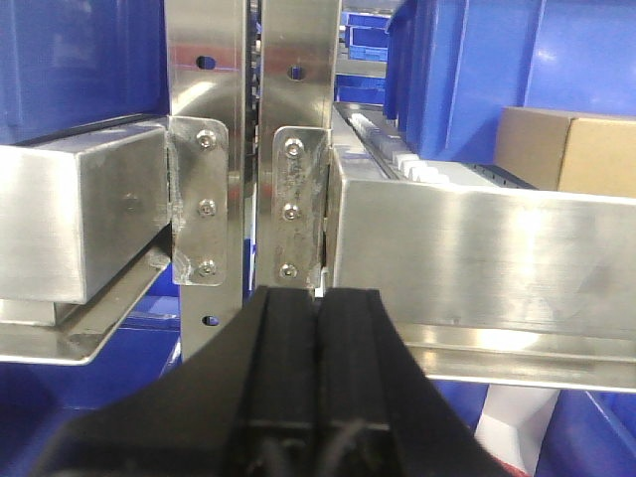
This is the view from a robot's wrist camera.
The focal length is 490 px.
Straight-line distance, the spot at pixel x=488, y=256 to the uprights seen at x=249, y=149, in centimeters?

Straight line: 18.2cm.

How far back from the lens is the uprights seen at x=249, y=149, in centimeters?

The depth is 34.5cm.

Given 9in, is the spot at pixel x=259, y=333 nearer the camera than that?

Yes.

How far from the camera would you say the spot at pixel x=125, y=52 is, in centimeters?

Approximately 50.8cm.

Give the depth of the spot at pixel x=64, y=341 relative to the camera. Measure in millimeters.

Approximately 245mm.

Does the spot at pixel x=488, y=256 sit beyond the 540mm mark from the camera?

No.

